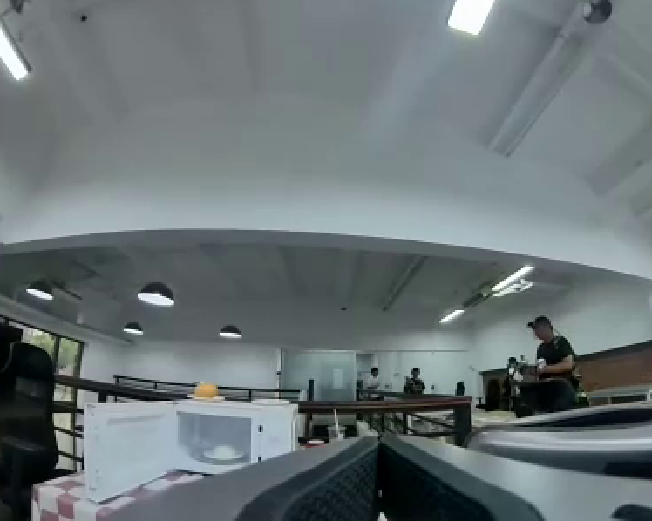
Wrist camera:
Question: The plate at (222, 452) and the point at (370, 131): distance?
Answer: around 9 ft

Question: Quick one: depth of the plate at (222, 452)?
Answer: around 3 ft

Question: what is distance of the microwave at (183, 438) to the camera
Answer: around 3 ft

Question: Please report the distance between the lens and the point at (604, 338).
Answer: around 9 ft

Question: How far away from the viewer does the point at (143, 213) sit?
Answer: around 7 ft

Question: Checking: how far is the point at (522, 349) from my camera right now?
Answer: around 13 ft

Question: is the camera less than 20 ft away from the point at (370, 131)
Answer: yes

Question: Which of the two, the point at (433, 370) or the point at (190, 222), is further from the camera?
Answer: the point at (433, 370)

